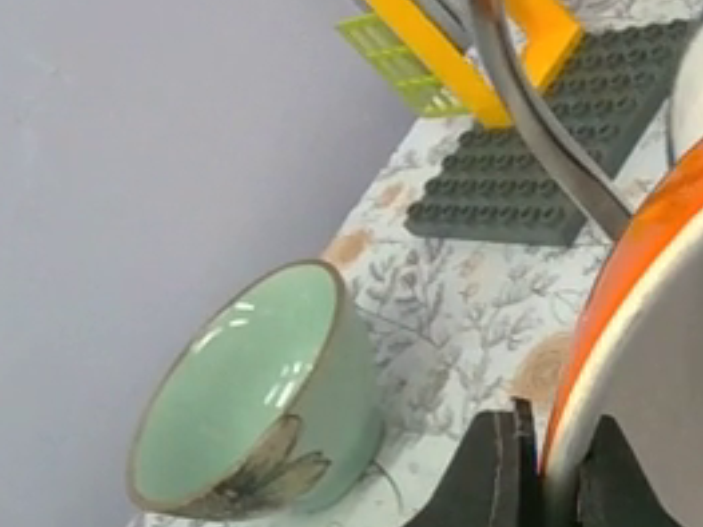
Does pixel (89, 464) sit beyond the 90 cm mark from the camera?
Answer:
nope
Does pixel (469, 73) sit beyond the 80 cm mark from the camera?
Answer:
nope
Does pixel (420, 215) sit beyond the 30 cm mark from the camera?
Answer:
yep
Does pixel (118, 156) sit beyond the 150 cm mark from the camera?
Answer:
nope
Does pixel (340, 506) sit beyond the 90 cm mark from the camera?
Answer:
nope
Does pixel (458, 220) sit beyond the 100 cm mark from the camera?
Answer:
nope
